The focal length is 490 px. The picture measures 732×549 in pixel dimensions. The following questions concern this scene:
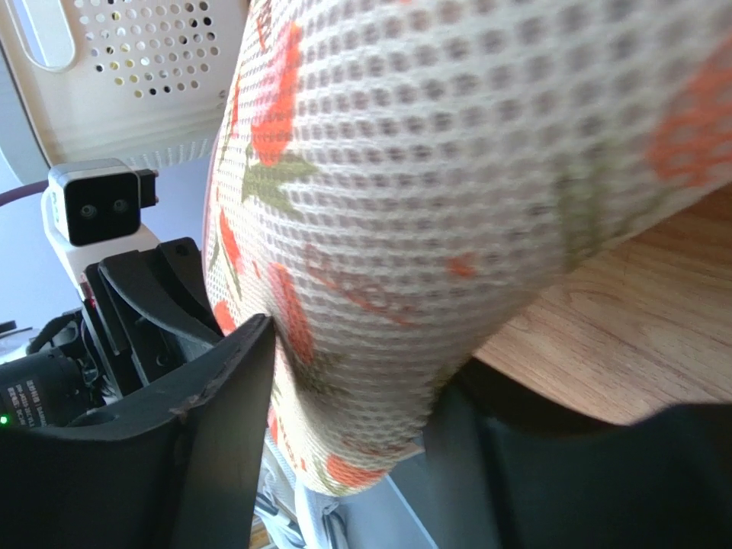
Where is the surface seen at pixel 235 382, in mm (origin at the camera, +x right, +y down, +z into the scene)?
(-27, 22, 100)

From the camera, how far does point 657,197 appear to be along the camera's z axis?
6.5 cm

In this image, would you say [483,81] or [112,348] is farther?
[112,348]

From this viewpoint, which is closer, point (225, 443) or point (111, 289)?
point (225, 443)

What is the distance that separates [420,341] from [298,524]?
69.2 cm

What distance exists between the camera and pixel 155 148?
0.384 meters

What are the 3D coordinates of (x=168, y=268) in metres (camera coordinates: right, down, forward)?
(-0.110, -0.003, 0.270)

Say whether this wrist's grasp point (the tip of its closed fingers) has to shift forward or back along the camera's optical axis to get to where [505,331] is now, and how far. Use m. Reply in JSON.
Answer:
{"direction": "forward", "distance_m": 0.038}

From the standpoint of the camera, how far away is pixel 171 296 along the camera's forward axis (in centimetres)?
26.7

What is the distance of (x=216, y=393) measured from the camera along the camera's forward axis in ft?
0.286

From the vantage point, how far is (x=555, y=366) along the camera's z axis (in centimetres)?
16.5

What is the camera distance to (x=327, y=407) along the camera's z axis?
0.123 m

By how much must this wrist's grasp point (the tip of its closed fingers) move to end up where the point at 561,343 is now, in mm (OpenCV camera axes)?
(70, 5, 10)

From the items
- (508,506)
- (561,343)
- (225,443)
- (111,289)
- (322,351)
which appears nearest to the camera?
(508,506)

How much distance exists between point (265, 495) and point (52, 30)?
67.7 cm

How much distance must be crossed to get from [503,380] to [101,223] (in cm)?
25.6

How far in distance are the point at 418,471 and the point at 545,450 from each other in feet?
0.935

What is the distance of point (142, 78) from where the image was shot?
0.346 m

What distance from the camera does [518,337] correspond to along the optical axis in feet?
0.591

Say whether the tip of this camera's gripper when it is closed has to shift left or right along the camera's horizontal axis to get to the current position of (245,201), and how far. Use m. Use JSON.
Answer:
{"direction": "left", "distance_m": 0.023}

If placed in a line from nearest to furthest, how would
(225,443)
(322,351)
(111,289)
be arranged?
(225,443) → (322,351) → (111,289)

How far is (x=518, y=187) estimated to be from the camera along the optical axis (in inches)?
2.72

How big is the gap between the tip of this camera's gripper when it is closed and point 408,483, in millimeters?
228

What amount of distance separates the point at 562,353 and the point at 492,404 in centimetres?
9.0

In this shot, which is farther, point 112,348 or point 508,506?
point 112,348

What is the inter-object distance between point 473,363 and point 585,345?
62 millimetres

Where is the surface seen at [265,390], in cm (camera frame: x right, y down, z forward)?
(-2.7, 3.1, 13.1)
